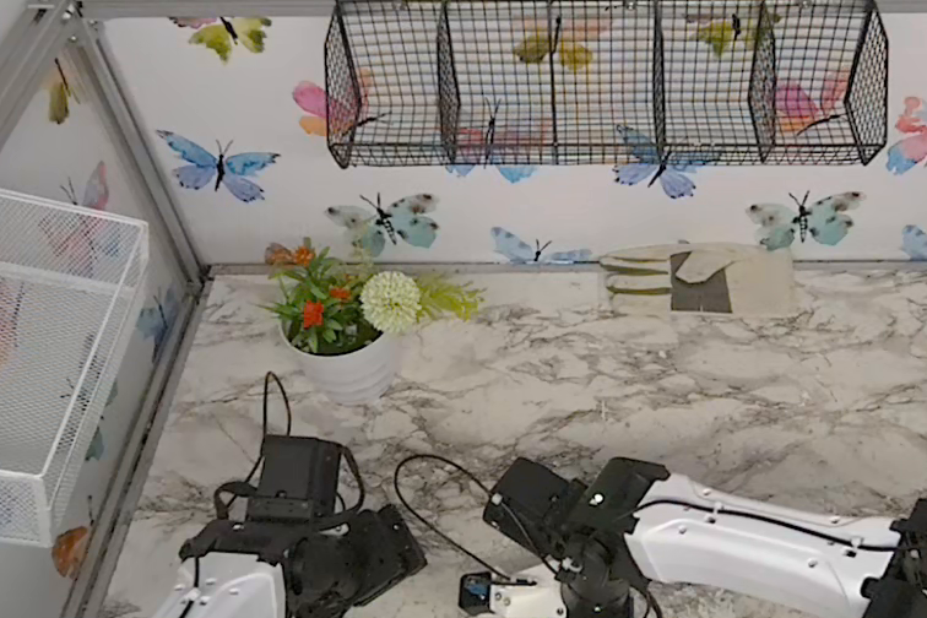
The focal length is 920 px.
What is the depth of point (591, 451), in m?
1.055
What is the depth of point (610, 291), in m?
1.205
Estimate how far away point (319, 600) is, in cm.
75.2
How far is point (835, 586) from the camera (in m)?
0.532
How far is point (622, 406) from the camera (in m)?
1.097
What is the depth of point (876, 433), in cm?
107.6
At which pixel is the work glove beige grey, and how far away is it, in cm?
(741, 278), 122.6 cm
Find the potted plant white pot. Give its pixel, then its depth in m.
(367, 369), 1.047 m
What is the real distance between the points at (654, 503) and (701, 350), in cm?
55.6
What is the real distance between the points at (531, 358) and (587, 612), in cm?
43.6
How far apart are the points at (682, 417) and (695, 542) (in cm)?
49.1
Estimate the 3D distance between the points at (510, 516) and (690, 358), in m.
0.473
